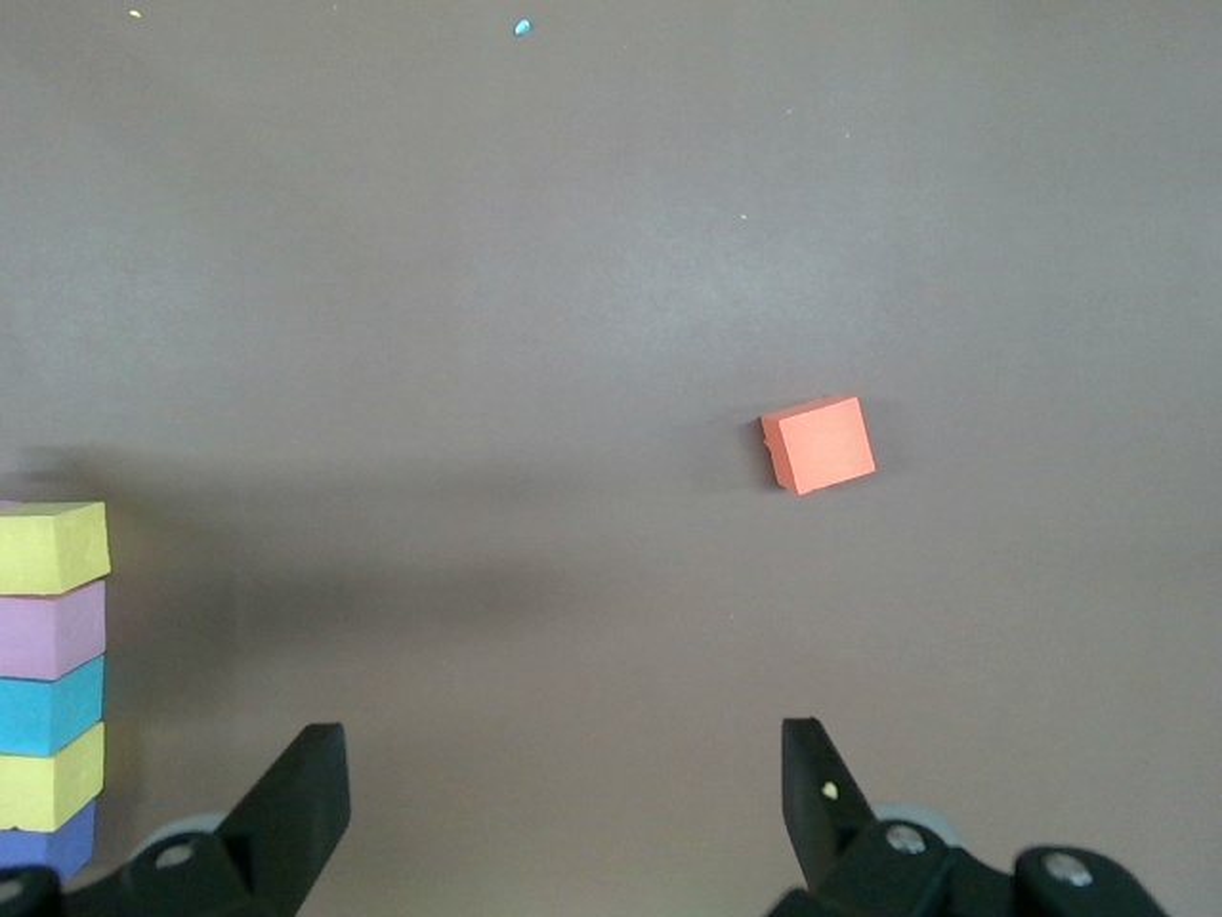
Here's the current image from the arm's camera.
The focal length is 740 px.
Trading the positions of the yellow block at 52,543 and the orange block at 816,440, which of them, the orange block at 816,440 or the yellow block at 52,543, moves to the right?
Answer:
the yellow block
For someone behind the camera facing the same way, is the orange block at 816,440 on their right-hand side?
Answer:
yes
